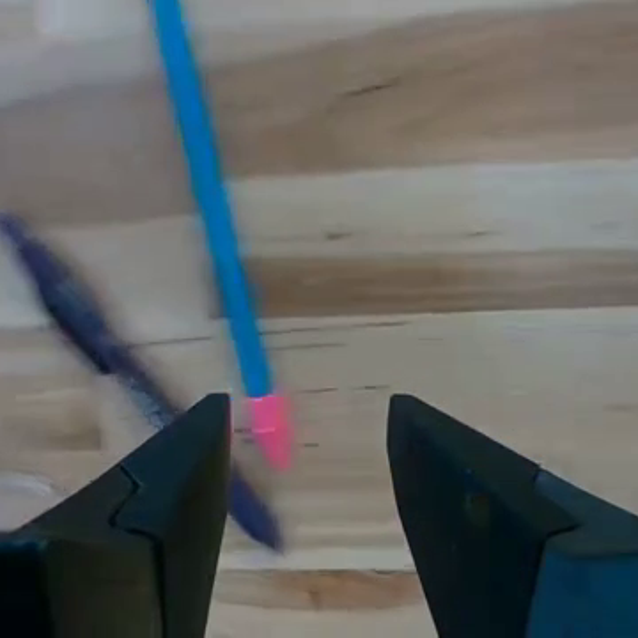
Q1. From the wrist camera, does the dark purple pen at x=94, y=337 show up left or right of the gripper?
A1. Easy: left.

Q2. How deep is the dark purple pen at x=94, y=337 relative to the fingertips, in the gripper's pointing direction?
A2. The dark purple pen at x=94, y=337: 3.2 in.

